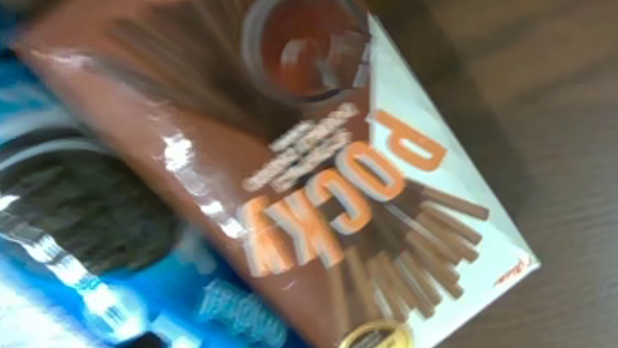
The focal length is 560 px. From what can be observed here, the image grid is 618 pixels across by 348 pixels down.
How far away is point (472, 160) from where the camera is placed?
0.191m

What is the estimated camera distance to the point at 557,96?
18.5 cm

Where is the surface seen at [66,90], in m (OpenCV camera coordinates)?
(-0.058, -0.021, 0.146)

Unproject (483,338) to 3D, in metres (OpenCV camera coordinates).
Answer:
(0.071, 0.067, 0.218)

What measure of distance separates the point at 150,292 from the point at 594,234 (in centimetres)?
16.2

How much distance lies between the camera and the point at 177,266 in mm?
158

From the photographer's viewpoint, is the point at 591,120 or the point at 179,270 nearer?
the point at 179,270

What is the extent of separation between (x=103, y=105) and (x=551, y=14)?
13.8 cm

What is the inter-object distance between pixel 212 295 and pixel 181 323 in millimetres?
11

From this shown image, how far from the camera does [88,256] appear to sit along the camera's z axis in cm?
14.8

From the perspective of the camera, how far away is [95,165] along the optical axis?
14.9 centimetres

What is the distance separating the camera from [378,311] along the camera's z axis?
0.568ft

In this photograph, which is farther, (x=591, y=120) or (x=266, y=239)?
(x=591, y=120)

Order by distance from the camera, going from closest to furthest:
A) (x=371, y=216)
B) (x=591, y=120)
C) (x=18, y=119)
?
(x=18, y=119), (x=371, y=216), (x=591, y=120)

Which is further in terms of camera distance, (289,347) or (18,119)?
(289,347)

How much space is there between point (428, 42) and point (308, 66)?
0.161 ft

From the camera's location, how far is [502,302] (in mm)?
213

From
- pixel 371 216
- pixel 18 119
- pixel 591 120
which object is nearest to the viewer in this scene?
pixel 18 119

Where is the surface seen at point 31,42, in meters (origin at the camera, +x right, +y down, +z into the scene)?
(-0.065, -0.032, 0.144)

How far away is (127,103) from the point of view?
14.7 centimetres

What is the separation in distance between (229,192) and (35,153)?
0.046m

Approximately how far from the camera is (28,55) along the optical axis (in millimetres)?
144
